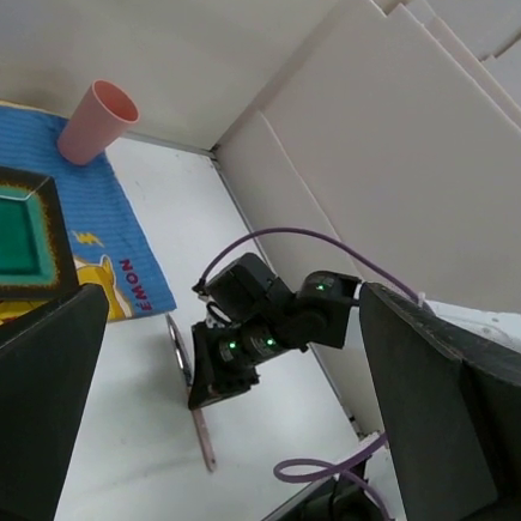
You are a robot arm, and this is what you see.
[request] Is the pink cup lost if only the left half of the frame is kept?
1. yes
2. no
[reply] 2.
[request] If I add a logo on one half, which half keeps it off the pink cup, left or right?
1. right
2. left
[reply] 1.
